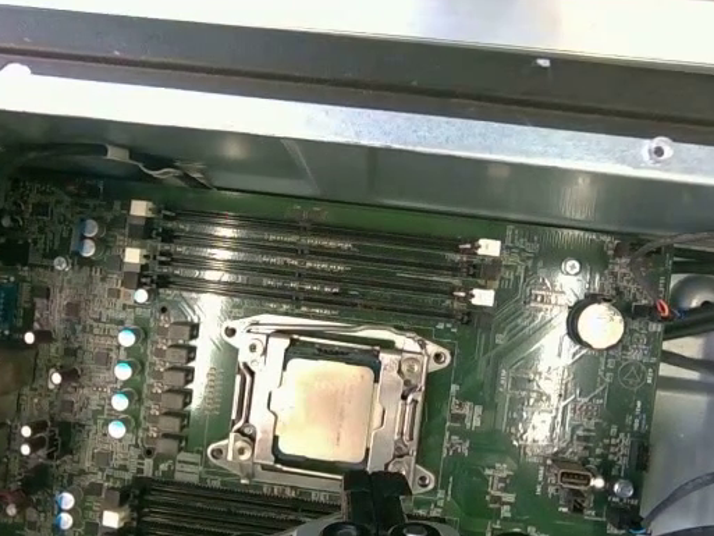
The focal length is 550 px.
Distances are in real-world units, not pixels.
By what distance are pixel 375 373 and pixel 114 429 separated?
0.395 ft

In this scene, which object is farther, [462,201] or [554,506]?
[554,506]

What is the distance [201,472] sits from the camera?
25.1 centimetres

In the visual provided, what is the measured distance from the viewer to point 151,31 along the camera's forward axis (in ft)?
0.326

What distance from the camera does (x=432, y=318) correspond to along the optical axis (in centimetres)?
24.8

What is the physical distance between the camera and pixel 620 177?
0.101m

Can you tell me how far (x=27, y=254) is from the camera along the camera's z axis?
0.252m

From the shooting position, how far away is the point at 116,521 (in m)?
0.232

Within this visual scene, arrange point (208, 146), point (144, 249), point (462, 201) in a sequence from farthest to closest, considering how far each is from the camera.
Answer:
1. point (144, 249)
2. point (462, 201)
3. point (208, 146)

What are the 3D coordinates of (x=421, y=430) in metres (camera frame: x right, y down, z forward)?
(0.029, 0.074, 0.249)

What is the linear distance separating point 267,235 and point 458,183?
0.327 ft

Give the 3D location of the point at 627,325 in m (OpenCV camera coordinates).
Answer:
(0.121, 0.026, 0.249)

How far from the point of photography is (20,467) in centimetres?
24.9

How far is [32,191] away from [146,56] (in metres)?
0.193

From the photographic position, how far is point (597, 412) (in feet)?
0.817

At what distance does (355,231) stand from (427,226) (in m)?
0.032

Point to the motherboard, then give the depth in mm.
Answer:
(521, 389), 249 mm

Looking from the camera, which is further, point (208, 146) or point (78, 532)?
point (78, 532)
